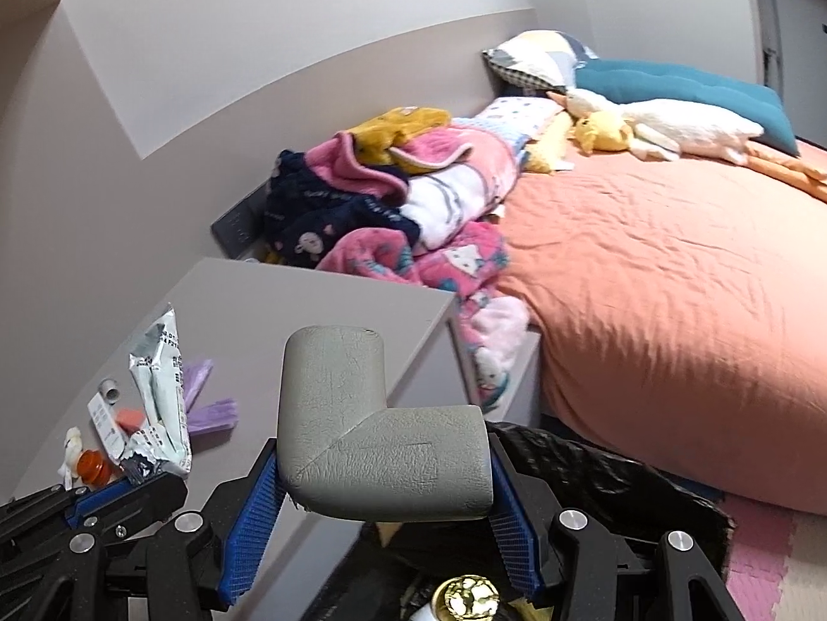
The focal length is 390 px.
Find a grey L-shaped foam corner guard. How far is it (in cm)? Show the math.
Position in the image: (376, 429)
Endpoints: (277, 424), (484, 424)
Size in the image = 484 - 277 = 207 px
Physical size ≈ 5.7 cm
Distance from the camera = focal length · physical size / size in the image = 390 · 5.7 / 207 = 10.7 cm
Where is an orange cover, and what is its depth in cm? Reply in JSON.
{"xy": [686, 302], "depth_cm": 57.8}
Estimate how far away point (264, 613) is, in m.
0.241
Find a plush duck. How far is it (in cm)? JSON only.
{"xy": [667, 125], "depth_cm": 86.8}
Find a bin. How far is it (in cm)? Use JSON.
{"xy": [604, 480], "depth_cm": 29.3}
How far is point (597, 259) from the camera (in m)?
0.715
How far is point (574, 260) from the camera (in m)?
0.733
